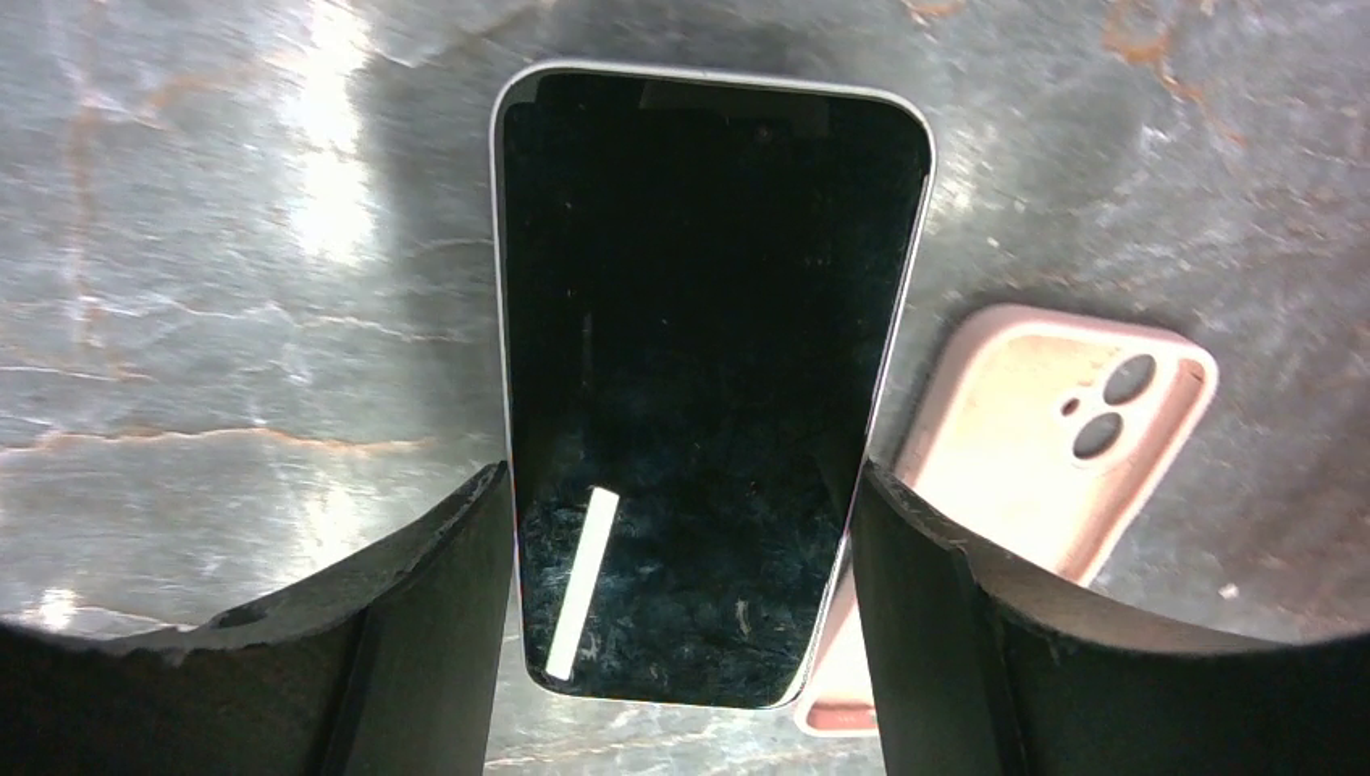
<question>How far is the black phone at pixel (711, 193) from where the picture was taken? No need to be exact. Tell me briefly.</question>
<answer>Close to 4 inches.</answer>
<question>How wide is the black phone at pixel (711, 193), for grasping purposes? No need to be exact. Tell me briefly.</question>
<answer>Looks like 3 inches.</answer>
